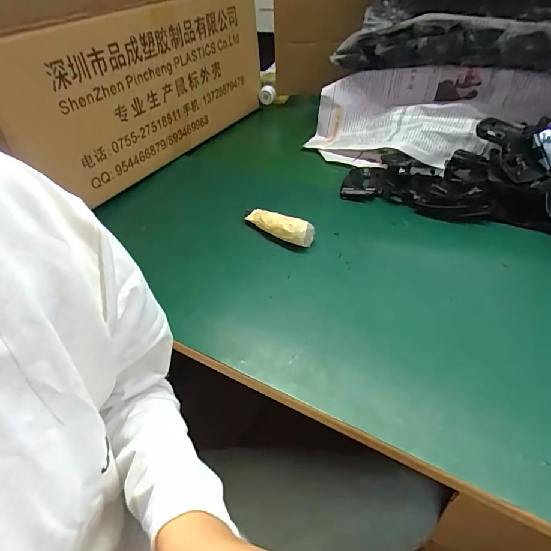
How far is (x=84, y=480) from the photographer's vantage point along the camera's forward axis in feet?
0.775

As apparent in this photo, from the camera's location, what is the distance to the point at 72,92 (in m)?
0.467

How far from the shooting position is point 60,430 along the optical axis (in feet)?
0.704

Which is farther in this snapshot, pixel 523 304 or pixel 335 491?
pixel 335 491

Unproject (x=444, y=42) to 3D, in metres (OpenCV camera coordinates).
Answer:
(0.228, -0.314, 0.526)

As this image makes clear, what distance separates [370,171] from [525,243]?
221 mm

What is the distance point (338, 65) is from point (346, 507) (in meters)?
0.643

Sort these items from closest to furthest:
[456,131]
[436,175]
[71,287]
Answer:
1. [71,287]
2. [436,175]
3. [456,131]

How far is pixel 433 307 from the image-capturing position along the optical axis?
0.417 meters

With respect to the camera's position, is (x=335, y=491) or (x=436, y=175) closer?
(x=335, y=491)

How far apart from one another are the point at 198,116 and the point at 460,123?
0.408 metres

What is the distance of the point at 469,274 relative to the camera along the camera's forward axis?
40.9 centimetres

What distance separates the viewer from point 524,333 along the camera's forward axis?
0.403 m

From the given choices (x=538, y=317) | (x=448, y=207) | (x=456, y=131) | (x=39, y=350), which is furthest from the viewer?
(x=456, y=131)

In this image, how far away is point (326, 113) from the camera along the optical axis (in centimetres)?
63.8

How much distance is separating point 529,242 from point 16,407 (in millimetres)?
452

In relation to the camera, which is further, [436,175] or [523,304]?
[436,175]

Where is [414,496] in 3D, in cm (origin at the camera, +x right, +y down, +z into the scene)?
(16.2, 25.7, 45.4)

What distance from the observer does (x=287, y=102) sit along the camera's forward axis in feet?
2.542

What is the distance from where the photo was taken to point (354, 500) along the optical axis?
442 millimetres

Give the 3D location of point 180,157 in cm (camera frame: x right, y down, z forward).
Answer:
(-15.4, -19.1, 63.1)

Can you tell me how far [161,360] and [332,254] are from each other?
20.8cm

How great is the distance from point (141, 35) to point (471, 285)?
20.88 inches
